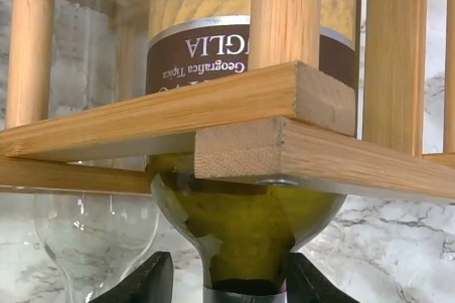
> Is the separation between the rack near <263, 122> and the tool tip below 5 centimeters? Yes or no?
No.
